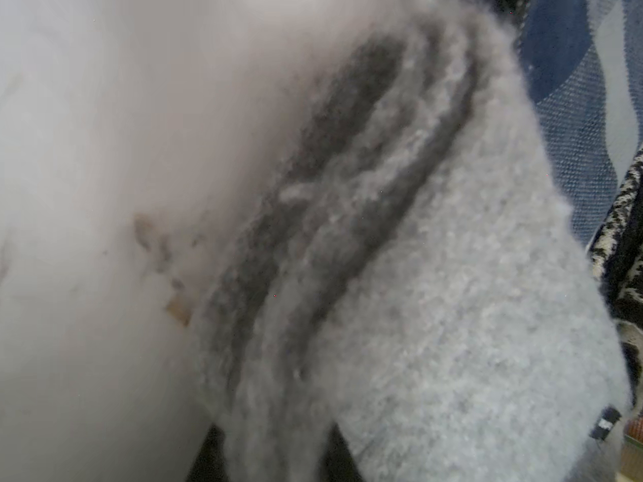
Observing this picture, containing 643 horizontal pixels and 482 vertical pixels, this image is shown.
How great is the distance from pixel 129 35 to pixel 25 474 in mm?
84

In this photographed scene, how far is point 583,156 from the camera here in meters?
0.19

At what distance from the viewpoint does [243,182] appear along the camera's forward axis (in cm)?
8.2

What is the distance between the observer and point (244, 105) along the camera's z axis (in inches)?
3.02

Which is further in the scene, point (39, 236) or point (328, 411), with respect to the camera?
point (328, 411)

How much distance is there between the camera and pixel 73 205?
5.9 centimetres

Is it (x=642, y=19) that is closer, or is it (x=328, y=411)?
(x=328, y=411)

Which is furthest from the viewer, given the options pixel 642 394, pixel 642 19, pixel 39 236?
pixel 642 394

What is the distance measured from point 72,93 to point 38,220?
0.02m

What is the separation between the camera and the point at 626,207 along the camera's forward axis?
307mm

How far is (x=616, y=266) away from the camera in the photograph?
298mm

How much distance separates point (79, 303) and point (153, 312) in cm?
1.6

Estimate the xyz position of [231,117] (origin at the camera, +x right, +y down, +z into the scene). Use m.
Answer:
(-0.021, -0.027, 0.075)

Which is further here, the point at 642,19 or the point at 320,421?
the point at 642,19

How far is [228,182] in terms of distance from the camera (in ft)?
0.26

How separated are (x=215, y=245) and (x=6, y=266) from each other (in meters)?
0.04

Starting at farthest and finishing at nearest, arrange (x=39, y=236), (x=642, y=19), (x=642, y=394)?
(x=642, y=394) > (x=642, y=19) > (x=39, y=236)

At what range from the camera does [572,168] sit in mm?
187

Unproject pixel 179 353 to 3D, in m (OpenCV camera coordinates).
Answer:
(-0.035, 0.026, 0.082)

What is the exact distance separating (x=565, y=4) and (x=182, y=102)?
0.14m

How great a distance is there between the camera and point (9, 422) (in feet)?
0.20

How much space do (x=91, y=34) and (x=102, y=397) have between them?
7.0cm

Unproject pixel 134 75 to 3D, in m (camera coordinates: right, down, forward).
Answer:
(-0.036, -0.030, 0.060)
